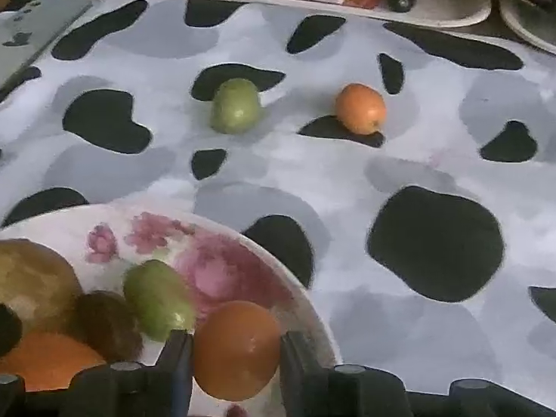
> hey which is further back, the counter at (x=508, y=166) or the small orange
the counter
> How wide is the green fruit from the gripper's point of view?
roughly 1.3 inches
> How do the green fruit and the floral plate compare, which is closer to the camera?
the floral plate
